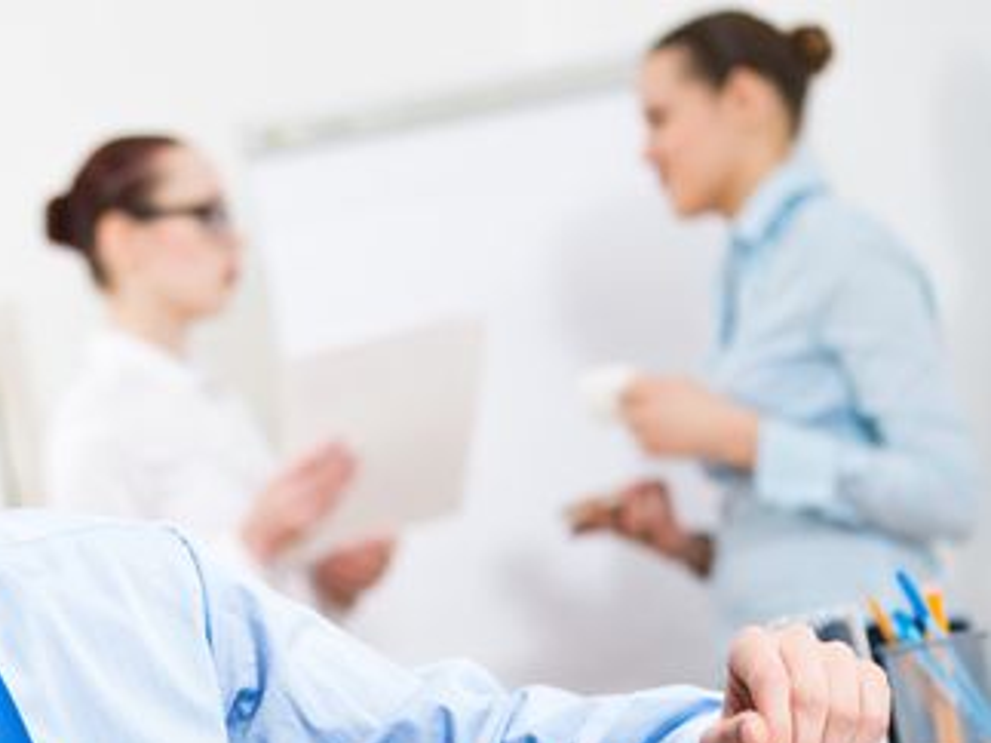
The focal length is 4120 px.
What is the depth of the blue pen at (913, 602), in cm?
281.2
